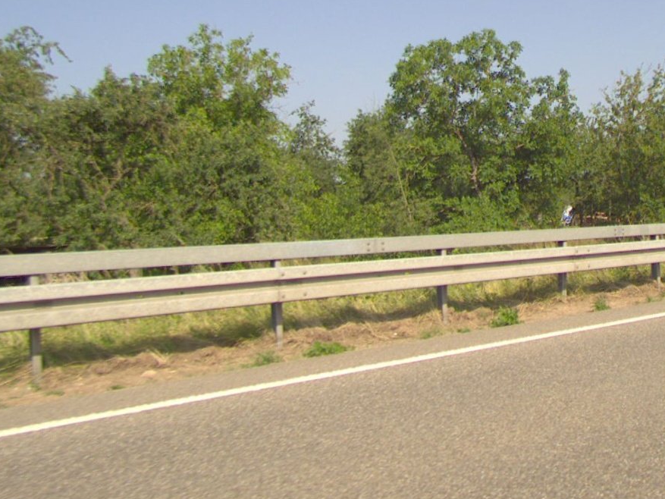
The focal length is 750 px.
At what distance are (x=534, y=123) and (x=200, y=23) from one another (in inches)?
700

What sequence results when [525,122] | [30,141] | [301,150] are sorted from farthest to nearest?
[301,150]
[525,122]
[30,141]

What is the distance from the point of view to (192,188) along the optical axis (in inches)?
933

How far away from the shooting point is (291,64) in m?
36.2

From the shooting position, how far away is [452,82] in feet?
135

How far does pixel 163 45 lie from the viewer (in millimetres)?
33494

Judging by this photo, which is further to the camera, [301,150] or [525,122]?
[301,150]

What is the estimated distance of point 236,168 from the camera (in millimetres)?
22590

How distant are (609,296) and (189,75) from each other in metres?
26.2

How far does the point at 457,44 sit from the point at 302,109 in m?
11.9

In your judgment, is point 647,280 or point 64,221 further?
point 64,221

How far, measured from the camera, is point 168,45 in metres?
33.7

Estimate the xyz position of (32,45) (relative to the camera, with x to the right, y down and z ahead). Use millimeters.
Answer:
(-12001, -8095, 32846)

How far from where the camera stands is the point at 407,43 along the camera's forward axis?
134 ft

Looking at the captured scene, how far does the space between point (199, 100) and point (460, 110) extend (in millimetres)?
16260

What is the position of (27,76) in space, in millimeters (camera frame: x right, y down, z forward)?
(-10300, -5815, 27929)

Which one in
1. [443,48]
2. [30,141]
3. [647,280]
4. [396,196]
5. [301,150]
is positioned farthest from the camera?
[301,150]

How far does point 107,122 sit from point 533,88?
25.5m

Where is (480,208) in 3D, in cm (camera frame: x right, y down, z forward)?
(748, -192, 3733)

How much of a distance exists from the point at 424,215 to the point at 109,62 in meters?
21.4

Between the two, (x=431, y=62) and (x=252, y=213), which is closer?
(x=252, y=213)

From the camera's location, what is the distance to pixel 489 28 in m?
39.7

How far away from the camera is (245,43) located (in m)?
32.4
